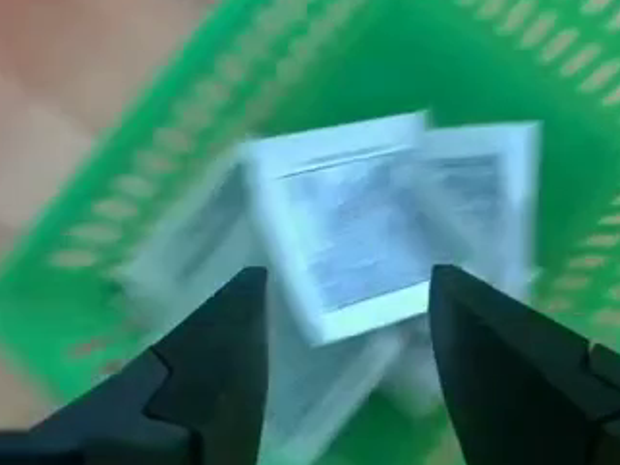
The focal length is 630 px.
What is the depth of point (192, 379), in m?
0.067
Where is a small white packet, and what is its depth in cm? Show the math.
Location: (342, 226)
Edge pixels: (334, 129), (364, 333)
Size in pixels = √((364 - 334)² + (333 - 129)²) = 206 px
Real size ≈ 4.9 cm
Depth = focal length × real size / size in pixels = 630 × 4.9 / 206 = 15.0 cm
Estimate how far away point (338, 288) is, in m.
0.145
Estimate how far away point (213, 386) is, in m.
0.066
